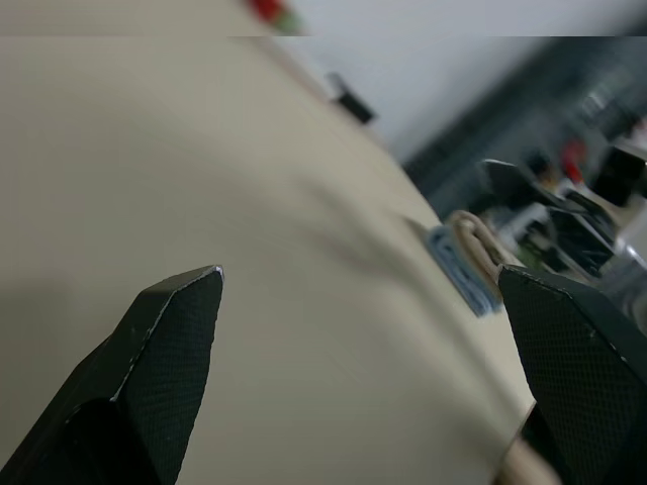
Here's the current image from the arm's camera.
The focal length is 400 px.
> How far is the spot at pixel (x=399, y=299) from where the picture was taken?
33 cm
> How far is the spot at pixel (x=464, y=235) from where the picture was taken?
52 cm
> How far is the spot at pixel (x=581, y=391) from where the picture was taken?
7 cm
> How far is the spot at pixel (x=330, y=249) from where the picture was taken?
28 cm
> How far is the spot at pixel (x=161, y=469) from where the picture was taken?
6 cm
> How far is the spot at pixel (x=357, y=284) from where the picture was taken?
28 cm
